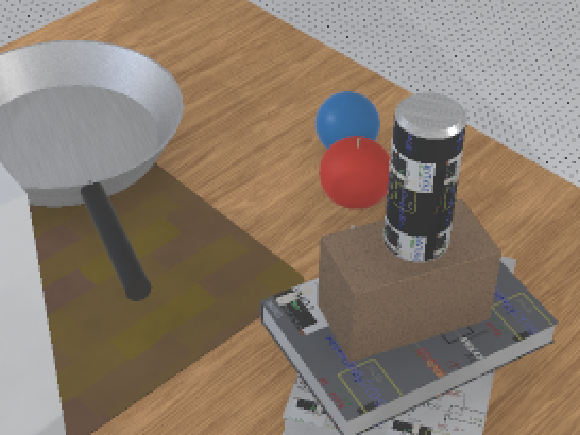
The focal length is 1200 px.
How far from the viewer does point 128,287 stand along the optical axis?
39.58 inches

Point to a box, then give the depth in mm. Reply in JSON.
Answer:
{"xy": [404, 291], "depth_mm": 941}

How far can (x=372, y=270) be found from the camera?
36.92 inches

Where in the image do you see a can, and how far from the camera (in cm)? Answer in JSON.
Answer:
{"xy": [423, 175], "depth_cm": 87.8}

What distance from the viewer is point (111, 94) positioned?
130.1cm

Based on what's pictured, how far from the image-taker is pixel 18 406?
2.688 ft

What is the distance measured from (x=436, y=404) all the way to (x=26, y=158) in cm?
50.1

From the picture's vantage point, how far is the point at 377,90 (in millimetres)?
1326

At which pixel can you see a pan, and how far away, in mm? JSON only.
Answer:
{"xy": [75, 128], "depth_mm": 1258}

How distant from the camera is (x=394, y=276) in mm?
933

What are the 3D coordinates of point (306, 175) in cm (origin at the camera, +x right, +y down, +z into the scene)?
(1.8, -4.3, 122.0)

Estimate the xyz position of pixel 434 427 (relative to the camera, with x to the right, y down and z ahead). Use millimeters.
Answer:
(116, 167, 961)

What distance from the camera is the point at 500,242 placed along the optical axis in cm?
115.2

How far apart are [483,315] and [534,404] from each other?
3.47 inches

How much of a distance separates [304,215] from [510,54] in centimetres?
139.4

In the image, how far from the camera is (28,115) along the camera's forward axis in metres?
1.272
